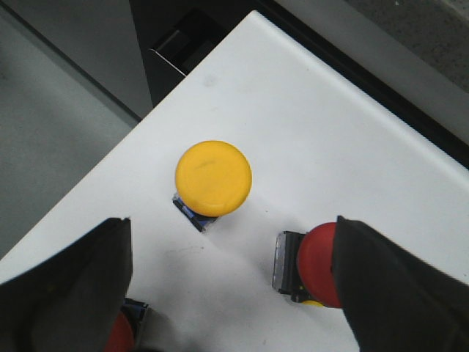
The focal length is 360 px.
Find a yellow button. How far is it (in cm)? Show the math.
Location: (214, 177)
Edges: (175, 178), (251, 178)
Size in the image = 251 - 175 = 76 px
True size ≈ 3.7 cm
Distance from the camera = focal length * true size / size in the image = 360 * 3.7 / 76 = 17.5 cm
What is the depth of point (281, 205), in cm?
24.8
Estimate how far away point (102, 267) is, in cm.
8.9
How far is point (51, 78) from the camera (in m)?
1.029
